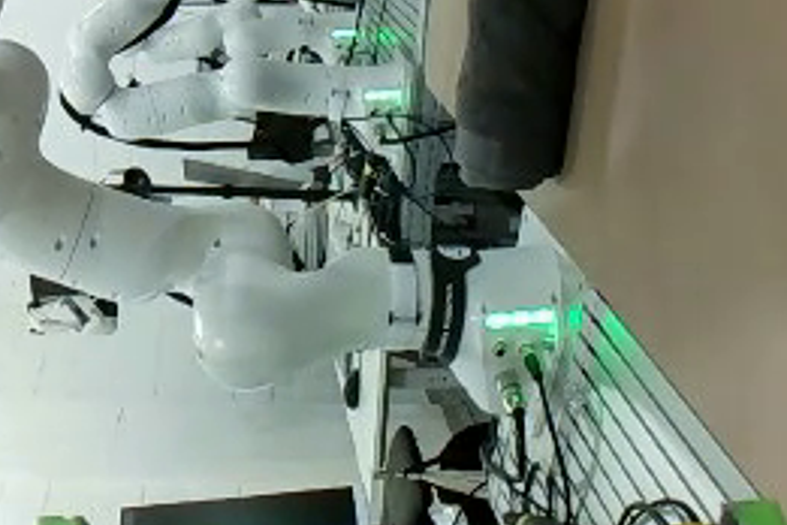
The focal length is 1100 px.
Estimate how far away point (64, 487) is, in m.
4.021
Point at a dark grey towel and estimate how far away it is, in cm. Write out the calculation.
Pixel: (526, 28)
Edge pixels: (469, 33), (580, 45)
Apparent size = √((580 − 469)² + (45 − 33)²) = 112 px
Real size ≈ 7.7 cm
Depth = focal length × real size / apparent size = 1100 × 7.7 / 112 = 75.6 cm
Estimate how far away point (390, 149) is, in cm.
228.5
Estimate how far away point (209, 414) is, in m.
4.653
